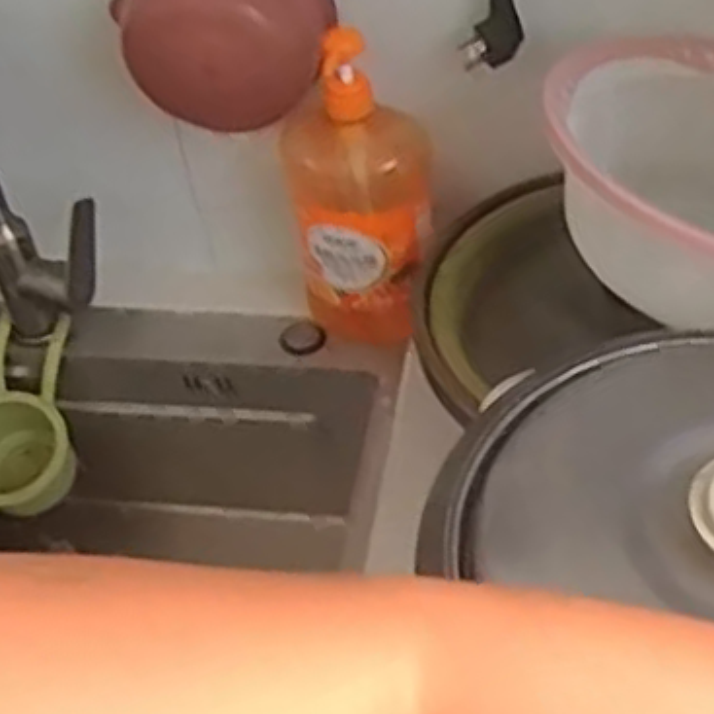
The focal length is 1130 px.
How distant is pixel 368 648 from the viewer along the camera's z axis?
30.2 centimetres

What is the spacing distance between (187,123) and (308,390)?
0.246 m

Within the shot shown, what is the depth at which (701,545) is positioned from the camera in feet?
1.562

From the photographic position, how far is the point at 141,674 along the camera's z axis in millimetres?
277

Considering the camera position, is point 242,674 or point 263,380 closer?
point 242,674

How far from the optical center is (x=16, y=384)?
101.9 cm

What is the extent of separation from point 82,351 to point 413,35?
0.391 m

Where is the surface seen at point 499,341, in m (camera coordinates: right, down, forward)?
(0.117, -0.012, 0.920)

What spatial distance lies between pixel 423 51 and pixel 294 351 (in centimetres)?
27.4

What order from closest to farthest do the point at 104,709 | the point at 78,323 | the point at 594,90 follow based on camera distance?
the point at 104,709 → the point at 594,90 → the point at 78,323

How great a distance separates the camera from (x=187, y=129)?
933mm

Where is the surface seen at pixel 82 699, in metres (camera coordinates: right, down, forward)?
(-0.065, 0.081, 0.267)

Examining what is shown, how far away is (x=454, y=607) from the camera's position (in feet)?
1.036

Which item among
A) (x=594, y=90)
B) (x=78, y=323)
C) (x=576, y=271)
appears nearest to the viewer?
(x=594, y=90)

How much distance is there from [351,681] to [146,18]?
0.638m

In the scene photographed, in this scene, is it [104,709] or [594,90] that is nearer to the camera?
[104,709]

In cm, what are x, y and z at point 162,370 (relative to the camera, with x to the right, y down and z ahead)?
(-17.0, 1.3, 99.7)

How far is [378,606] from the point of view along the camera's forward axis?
0.310m

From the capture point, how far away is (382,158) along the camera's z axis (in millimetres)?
898

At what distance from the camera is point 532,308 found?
2.966ft

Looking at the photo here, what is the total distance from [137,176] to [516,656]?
754mm

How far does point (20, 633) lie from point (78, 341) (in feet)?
2.451
